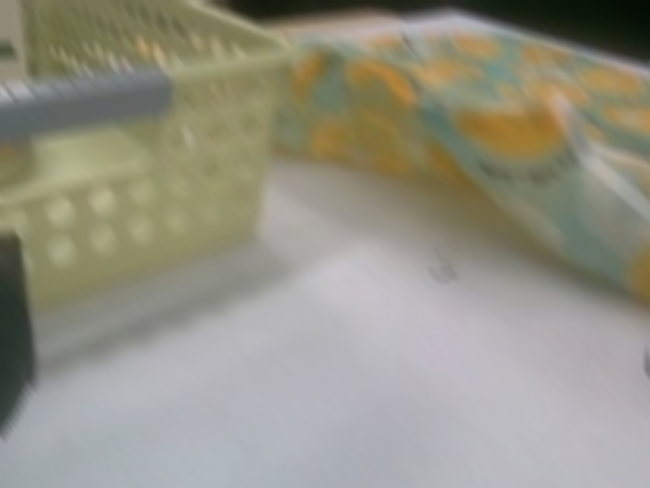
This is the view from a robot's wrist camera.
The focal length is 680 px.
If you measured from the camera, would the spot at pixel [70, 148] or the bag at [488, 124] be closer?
The nearer one is the bag at [488, 124].
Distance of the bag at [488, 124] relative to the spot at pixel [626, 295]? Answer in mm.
It's about 91 mm.
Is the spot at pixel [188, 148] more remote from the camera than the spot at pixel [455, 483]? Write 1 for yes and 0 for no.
1
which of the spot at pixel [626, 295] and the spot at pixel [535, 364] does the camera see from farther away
The spot at pixel [626, 295] is further.
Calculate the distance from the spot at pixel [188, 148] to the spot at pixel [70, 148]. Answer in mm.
Around 125 mm, point to point.
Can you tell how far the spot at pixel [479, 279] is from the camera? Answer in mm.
It's 285 mm away.
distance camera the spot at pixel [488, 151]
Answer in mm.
About 282 mm.
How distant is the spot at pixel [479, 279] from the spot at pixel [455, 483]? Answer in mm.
Roughly 107 mm.
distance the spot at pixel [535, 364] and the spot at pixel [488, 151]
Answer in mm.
Just about 89 mm.
